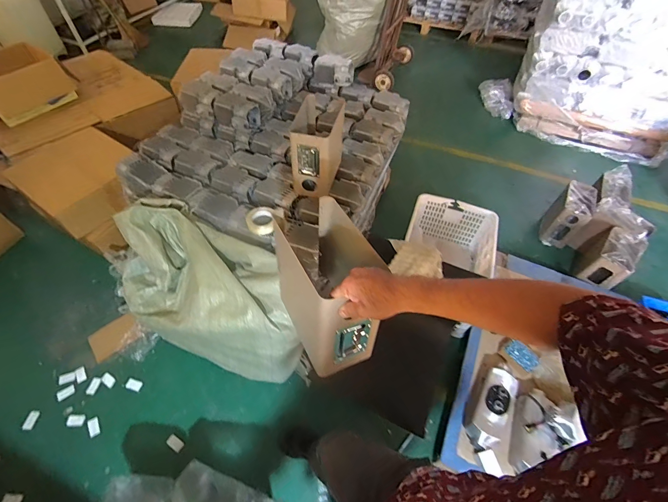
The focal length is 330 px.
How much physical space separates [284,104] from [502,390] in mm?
1643

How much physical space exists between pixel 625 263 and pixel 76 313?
2.75 metres

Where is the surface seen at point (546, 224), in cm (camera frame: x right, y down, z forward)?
(133.9, -16.4, 204.9)

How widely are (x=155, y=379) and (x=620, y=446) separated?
1.66m

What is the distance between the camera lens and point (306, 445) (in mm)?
1201

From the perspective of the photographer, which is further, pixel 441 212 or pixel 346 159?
pixel 441 212

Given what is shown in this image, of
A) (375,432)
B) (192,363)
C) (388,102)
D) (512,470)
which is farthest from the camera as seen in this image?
(388,102)

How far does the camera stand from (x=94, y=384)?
144.0 cm

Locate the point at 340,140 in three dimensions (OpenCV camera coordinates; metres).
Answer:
(0.025, -0.453, 1.339)

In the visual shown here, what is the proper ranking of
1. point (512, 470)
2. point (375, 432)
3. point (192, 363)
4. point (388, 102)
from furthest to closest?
point (388, 102) > point (192, 363) > point (375, 432) > point (512, 470)

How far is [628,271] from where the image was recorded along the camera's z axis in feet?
5.26

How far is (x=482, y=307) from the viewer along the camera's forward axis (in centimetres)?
43.4

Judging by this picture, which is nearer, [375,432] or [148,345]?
[375,432]

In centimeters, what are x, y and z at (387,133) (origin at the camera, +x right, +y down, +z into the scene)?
(26.8, -59.3, 164.1)

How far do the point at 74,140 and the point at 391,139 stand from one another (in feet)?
5.86

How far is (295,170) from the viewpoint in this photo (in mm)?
1231

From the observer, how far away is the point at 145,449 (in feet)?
4.22

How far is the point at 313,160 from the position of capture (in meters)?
1.18

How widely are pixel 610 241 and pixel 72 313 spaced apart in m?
2.83

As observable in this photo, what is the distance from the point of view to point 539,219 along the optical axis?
7.030 feet

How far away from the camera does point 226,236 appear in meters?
1.18

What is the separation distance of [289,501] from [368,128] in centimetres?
160.0

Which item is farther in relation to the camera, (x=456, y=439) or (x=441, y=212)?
(x=441, y=212)
